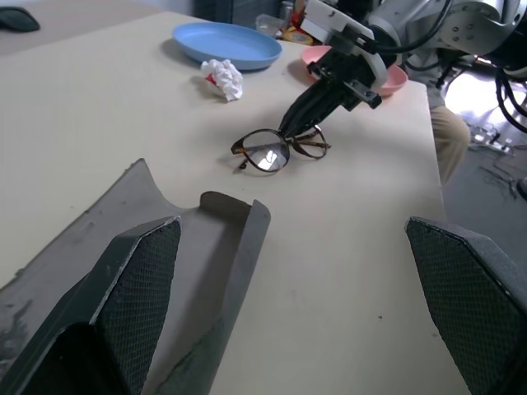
(1) In this gripper camera view, is the white tissue too wide to fit between fingers that open to 2.6 cm? Return a boolean.
Solution: True
(2) The white tissue at (226, 84) needs to end up where the pink plate at (311, 53) is; how far left/right, up/down and forward/back should it go by the camera's axes? [cm]
Solution: 14.1 right, 13.1 up, 20.4 forward
